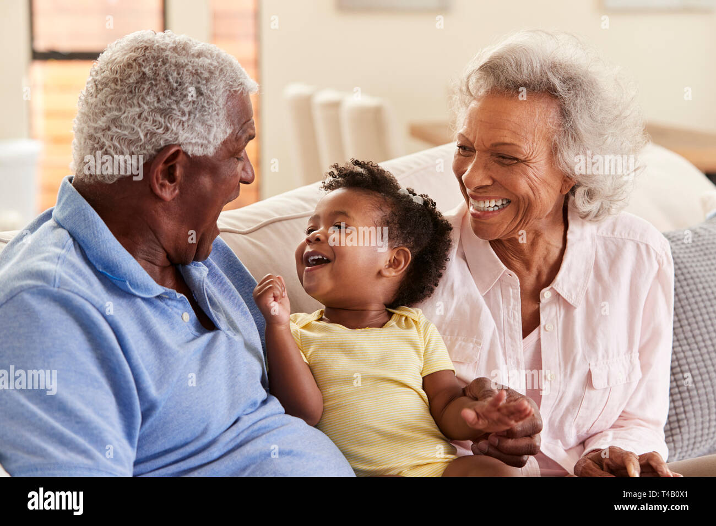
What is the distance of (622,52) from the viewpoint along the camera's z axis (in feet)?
17.9

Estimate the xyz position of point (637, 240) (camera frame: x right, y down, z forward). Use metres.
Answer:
(0.60, -0.05, 1.61)

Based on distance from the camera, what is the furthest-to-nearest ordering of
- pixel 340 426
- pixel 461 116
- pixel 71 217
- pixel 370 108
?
1. pixel 370 108
2. pixel 461 116
3. pixel 340 426
4. pixel 71 217

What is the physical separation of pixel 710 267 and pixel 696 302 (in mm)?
101

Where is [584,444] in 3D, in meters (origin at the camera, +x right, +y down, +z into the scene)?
(0.47, 0.37, 1.54)

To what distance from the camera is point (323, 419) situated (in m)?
1.35

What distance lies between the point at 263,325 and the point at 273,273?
174 millimetres

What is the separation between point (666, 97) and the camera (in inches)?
219

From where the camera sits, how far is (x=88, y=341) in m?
1.01

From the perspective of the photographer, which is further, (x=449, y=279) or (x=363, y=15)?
(x=363, y=15)

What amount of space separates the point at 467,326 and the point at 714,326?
638 millimetres

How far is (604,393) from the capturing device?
152 cm

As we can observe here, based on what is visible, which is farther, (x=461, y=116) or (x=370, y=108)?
(x=370, y=108)

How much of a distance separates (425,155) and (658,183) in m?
0.77

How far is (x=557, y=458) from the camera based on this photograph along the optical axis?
1486 millimetres

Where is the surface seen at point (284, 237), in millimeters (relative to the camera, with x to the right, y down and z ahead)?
(-159, -54, 1616)

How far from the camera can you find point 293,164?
5.23 metres

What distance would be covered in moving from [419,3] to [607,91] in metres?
4.01

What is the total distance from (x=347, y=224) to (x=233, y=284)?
248 millimetres

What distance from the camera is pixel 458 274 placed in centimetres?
156

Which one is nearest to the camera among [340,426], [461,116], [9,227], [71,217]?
[71,217]

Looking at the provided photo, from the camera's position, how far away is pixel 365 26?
17.4 feet
